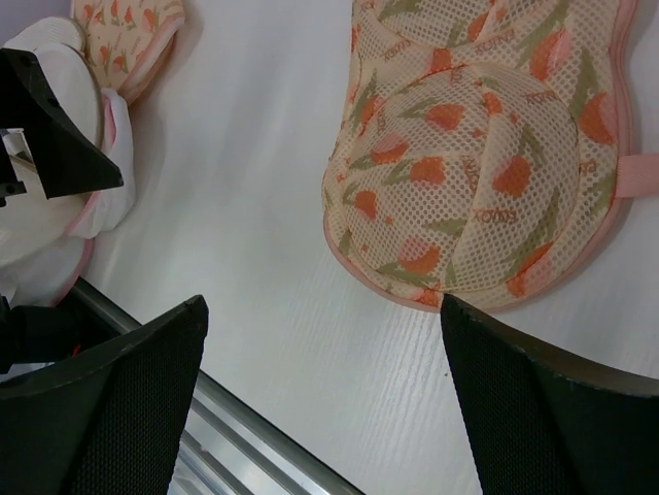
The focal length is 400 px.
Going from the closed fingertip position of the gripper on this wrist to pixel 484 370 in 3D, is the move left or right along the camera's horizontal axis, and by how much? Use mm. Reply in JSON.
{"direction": "right", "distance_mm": 45}

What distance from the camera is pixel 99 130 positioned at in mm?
429

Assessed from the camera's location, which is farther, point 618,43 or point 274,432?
point 274,432

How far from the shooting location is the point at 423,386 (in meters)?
0.245

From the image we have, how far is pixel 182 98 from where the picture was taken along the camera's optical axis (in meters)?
0.446

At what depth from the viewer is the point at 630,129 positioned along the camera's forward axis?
201 millimetres

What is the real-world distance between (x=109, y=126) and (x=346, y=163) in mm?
297

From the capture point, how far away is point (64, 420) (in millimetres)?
69

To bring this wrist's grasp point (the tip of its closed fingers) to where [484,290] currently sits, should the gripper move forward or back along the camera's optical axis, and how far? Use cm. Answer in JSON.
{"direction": "forward", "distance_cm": 6.7}

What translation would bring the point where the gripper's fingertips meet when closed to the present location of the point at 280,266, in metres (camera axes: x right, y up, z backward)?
(-0.036, 0.006, -0.177)

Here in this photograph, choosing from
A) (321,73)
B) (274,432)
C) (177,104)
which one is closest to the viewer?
(274,432)

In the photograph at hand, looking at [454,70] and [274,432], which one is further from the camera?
[274,432]

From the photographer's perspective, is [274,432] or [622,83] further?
[274,432]

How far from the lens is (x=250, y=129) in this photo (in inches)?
14.73

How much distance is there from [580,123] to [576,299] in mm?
91

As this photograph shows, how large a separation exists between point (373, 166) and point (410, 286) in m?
0.077

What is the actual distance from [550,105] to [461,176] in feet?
0.197

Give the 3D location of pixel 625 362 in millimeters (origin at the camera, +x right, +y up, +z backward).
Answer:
(144, -55, -193)

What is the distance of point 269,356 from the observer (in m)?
0.316

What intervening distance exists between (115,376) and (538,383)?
0.290 feet

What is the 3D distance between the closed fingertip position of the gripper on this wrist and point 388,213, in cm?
11.0

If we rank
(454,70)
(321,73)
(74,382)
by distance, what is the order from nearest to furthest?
(74,382) → (454,70) → (321,73)

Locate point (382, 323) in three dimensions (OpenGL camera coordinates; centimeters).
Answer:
(3.6, -5.0, -26.8)

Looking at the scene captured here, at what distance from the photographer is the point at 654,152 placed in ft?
0.656

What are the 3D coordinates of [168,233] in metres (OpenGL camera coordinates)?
(-0.166, 0.016, -0.418)

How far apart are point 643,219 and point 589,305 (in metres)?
0.050

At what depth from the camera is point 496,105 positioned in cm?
21.3
